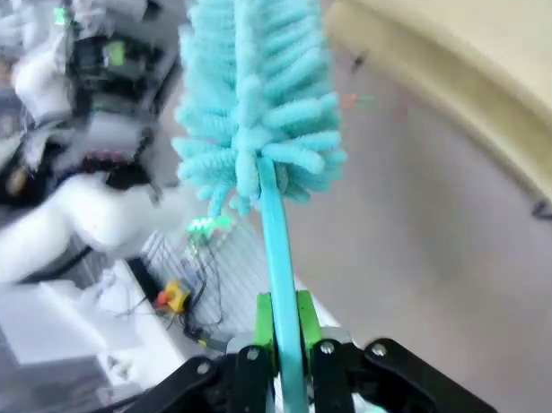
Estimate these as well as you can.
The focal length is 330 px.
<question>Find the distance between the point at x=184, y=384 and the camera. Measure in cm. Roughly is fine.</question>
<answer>about 9 cm</answer>
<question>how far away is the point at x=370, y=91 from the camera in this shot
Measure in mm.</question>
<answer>about 547 mm</answer>
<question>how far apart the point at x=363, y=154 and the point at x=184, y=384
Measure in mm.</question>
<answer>about 524 mm</answer>
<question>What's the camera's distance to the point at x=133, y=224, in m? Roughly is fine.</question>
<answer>about 0.63 m</answer>
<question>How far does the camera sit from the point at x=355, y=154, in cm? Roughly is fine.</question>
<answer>about 57 cm</answer>
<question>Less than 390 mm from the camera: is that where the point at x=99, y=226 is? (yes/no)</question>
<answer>no</answer>
